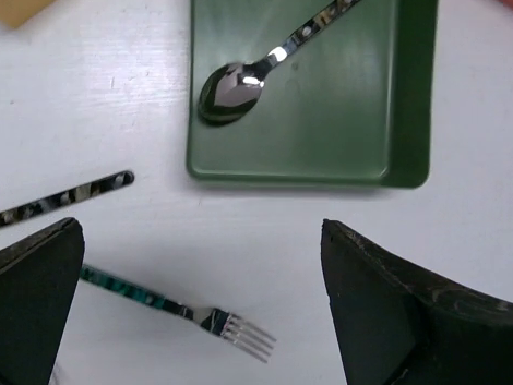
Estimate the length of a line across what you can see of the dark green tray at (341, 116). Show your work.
Real span: about 18.6 cm
Edge pixels: (192, 45), (432, 52)
Apparent span = sqrt((432 - 192)^2 + (52 - 45)^2) = 240 px
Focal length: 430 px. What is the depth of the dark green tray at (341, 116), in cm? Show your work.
Distance = focal length * real span / apparent span = 430 * 18.6 / 240 = 33.3 cm
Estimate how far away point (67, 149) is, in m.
0.35
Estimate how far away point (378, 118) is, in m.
0.37
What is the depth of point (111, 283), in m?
0.35
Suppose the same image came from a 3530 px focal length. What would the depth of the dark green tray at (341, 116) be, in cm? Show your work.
Distance = focal length * real span / apparent span = 3530 * 18.6 / 240 = 273.6 cm
